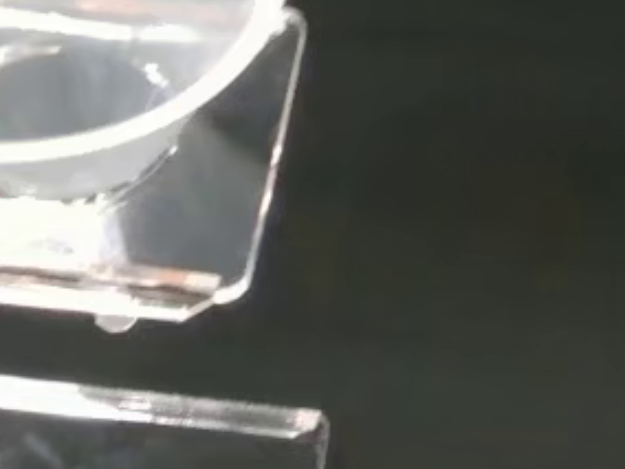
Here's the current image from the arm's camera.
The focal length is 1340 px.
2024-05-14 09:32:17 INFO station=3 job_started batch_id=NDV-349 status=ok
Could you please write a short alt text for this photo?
A close-up of shiny, transparent pieces with bright edges against a dark background.
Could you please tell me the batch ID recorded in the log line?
NDV-349
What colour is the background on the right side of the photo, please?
Very dark grey, almost black
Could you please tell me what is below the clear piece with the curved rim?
Another clear piece with a bright, straight edge is below it.
Quick one: depth of the point at pixel column 7, row 3 (millimeters)? Tell me briefly.
Maybe 275 millimeters.
